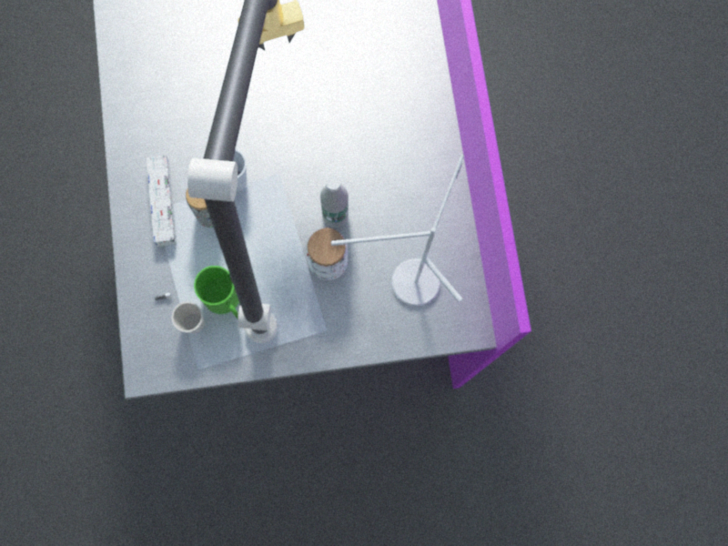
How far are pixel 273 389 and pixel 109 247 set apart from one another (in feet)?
2.32

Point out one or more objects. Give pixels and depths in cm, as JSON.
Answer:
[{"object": "box", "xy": [161, 200], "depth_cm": 195.4}, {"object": "cup", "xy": [187, 318], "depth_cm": 193.1}]

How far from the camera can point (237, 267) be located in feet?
4.83

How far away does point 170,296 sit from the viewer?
6.342 feet

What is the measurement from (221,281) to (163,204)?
0.21 metres

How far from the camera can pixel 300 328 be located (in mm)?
1933

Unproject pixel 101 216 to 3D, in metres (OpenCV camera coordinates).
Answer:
(-0.856, -0.185, 2.881)

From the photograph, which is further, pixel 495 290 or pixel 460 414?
pixel 460 414

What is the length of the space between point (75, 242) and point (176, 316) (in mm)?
1136

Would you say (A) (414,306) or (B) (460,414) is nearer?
(A) (414,306)

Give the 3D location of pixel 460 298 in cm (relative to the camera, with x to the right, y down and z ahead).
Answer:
(18.5, 5.0, 170.4)

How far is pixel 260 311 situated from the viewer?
1732mm

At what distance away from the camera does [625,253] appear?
287.6 centimetres

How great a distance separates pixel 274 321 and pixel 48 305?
4.008 feet

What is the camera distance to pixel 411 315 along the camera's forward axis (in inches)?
76.55

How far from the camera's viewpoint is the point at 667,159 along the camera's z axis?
116.09 inches

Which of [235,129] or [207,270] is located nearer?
[235,129]

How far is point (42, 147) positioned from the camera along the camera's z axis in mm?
2930
